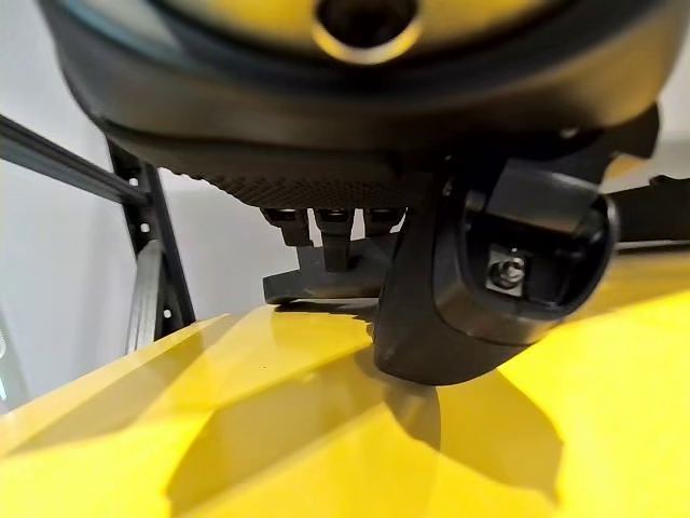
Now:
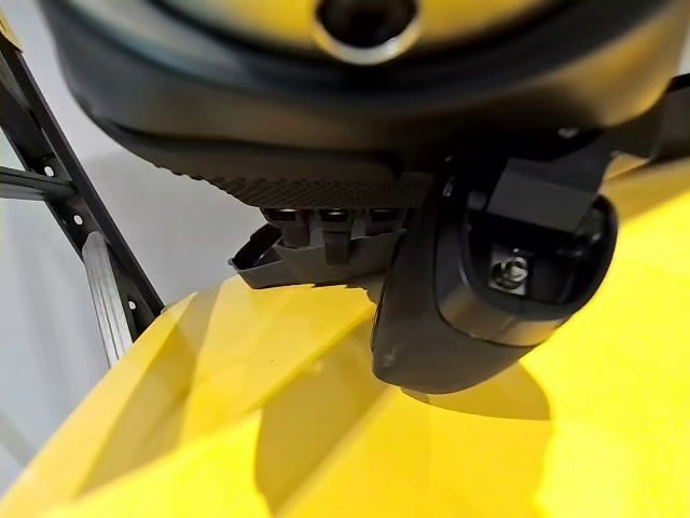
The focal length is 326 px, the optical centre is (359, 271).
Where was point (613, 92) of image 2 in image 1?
on the gripper
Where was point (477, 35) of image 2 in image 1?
on the gripper
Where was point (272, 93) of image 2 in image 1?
on the gripper
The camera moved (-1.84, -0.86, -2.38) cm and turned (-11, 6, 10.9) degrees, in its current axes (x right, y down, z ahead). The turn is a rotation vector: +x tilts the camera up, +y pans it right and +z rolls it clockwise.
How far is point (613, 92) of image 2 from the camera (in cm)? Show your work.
Match in image 1: it moves with the camera, so can't triangulate
Depth ≈ 4.5 cm
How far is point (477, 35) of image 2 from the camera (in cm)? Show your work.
Match in image 1: it moves with the camera, so can't triangulate
Depth ≈ 4.3 cm
